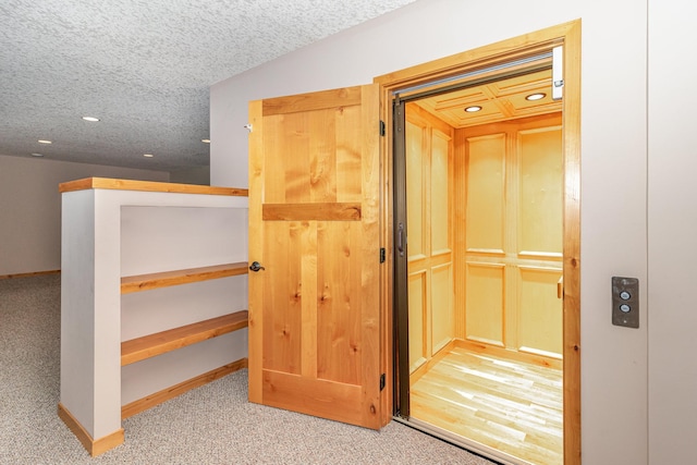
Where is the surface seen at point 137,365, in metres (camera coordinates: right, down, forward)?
(-1.42, 0.89, 2.44)

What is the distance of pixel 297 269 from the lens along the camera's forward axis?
236 cm

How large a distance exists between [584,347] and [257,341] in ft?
6.21

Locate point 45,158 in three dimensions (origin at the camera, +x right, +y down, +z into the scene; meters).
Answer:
(-6.41, -1.57, 7.66)

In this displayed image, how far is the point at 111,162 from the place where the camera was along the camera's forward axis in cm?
820

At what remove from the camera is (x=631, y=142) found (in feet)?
4.80

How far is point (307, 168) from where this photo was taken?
2316 millimetres

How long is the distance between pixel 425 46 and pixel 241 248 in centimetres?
210

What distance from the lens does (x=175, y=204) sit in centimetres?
234

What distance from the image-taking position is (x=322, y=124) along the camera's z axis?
2.27 m

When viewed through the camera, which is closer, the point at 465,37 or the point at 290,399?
the point at 465,37

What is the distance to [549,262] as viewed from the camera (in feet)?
10.8

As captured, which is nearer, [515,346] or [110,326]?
[110,326]

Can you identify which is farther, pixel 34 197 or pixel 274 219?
pixel 34 197

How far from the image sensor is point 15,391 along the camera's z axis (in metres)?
2.67

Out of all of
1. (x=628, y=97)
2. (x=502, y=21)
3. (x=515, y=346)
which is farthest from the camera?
(x=515, y=346)

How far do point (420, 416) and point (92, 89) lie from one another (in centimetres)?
403

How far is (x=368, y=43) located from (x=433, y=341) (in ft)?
8.23

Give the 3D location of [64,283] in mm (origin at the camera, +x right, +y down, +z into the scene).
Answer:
(-1786, 322, 2281)

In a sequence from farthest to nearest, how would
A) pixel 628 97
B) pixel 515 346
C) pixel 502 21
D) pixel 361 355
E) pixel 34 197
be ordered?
1. pixel 34 197
2. pixel 515 346
3. pixel 361 355
4. pixel 502 21
5. pixel 628 97

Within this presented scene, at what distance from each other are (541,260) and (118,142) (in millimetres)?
6384

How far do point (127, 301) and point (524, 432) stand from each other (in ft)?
8.71

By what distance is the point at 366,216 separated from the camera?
7.05 feet
